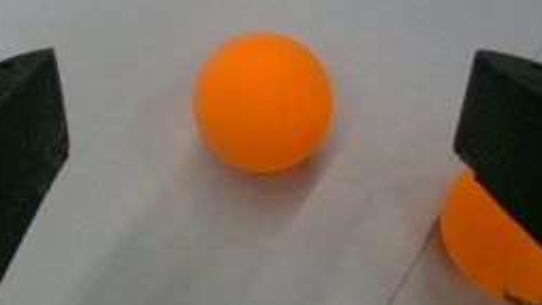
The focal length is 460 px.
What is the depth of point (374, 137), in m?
0.15
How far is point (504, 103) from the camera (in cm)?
8.4
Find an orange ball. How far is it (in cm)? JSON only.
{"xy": [261, 97], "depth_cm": 11.7}
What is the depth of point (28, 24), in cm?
17.0
